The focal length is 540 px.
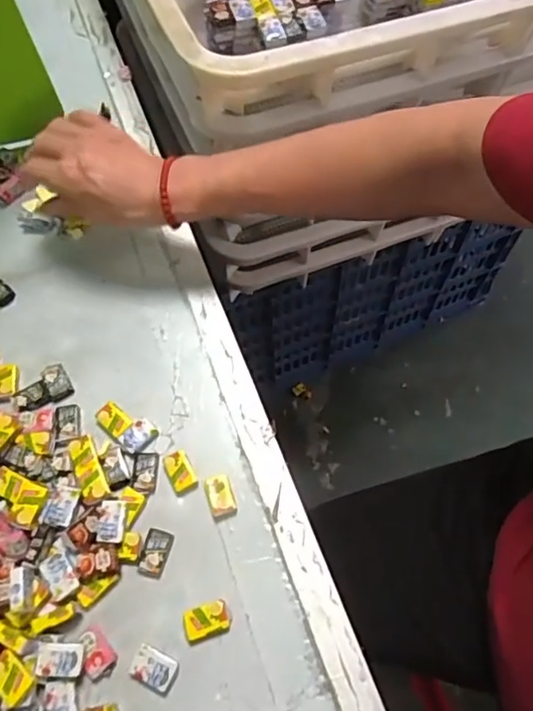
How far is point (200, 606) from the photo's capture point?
369mm

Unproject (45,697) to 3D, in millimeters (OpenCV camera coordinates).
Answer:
(-131, 201, 351)

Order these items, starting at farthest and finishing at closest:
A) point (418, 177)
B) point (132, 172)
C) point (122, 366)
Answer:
point (122, 366)
point (132, 172)
point (418, 177)

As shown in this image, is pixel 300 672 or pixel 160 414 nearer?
pixel 300 672

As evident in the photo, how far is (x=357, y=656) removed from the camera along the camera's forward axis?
1.169 ft

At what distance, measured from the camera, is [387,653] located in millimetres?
499

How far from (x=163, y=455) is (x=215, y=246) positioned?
11.20 inches

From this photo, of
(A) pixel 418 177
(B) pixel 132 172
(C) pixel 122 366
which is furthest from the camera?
(C) pixel 122 366

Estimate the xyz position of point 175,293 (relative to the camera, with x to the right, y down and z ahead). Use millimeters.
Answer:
(-77, -57, 467)

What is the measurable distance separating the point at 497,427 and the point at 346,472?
0.33m

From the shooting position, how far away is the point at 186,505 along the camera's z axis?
393mm

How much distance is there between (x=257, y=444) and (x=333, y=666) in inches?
5.77

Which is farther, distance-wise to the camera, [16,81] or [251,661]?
[16,81]

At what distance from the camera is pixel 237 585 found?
1.233ft

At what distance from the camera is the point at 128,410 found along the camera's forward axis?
0.42 meters

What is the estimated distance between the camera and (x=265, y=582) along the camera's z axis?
37.6 centimetres

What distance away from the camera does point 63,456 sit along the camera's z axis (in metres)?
0.41

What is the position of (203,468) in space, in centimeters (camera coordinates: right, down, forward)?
(-4.4, 7.8, 40.4)

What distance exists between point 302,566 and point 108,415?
0.573 feet

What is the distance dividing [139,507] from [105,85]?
1.476 ft

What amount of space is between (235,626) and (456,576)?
179 millimetres

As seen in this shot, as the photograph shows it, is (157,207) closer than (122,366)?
Yes

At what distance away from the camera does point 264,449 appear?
40.8 cm
